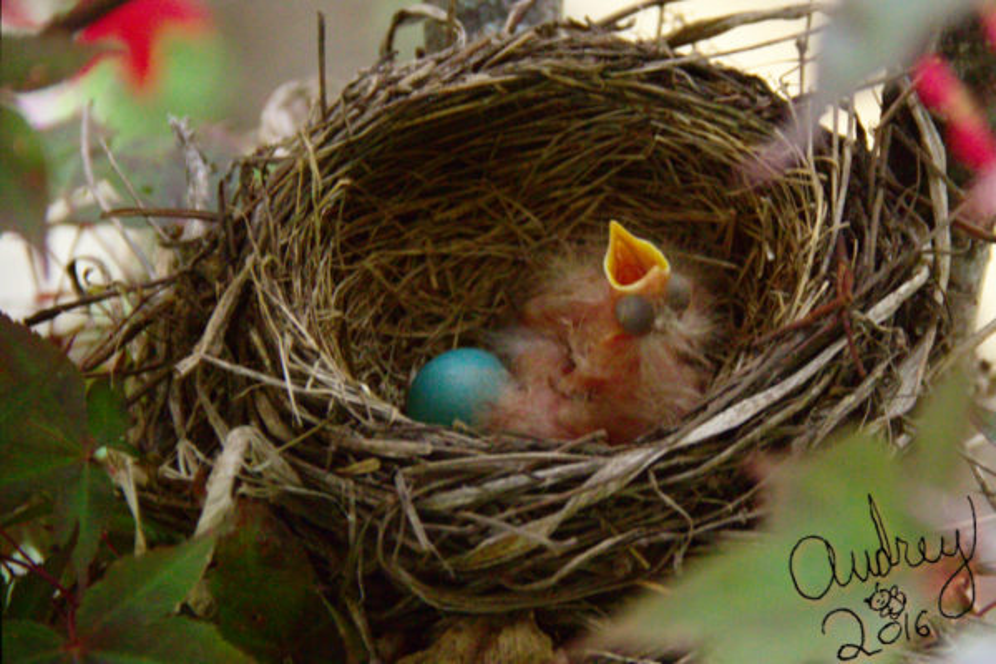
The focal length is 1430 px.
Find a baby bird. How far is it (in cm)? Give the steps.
Position in the image: (606, 347)
Edges: (485, 427), (701, 284)
Span in the image = √((701 - 485)² + (427 - 284)²) = 259 px
Actual span ≈ 5.0 cm
Distance = focal length · actual span / span in the image = 1430 · 5.0 / 259 = 27.6 cm
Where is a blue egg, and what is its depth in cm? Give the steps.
Position in the image: (457, 387)
Edges: (405, 410), (503, 367)
Span in the image = √((503 - 405)² + (410 - 367)²) = 107 px
Actual span ≈ 2.1 cm
Distance = focal length · actual span / span in the image = 1430 · 2.1 / 107 = 28.1 cm
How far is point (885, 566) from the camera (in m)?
0.154
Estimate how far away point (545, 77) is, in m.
0.282
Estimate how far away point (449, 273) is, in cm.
31.6
